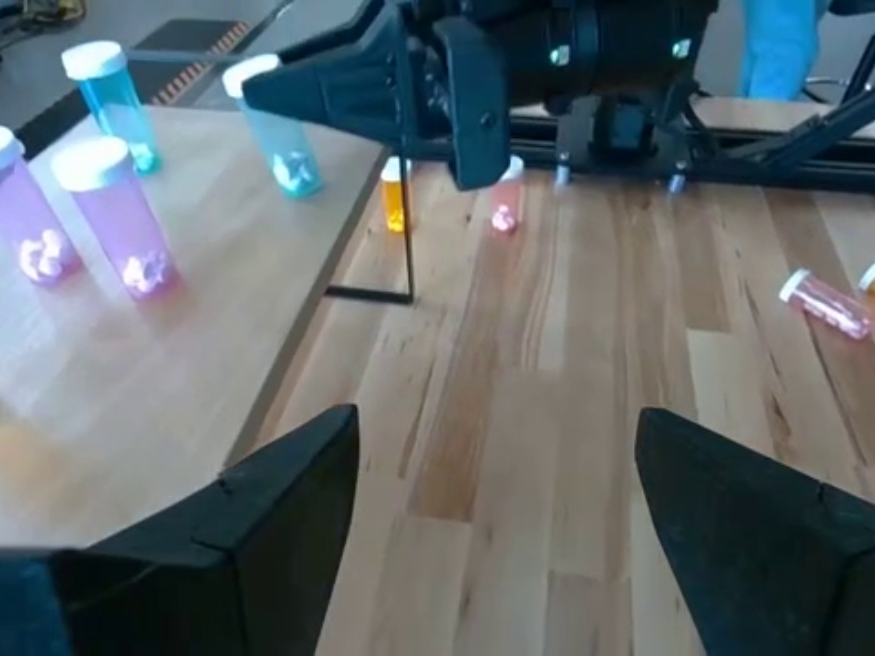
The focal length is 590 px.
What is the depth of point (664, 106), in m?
0.525
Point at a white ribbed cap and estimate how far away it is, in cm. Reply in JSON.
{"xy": [93, 163], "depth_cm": 21.0}
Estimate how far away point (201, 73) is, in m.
2.658
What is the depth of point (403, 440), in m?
0.369
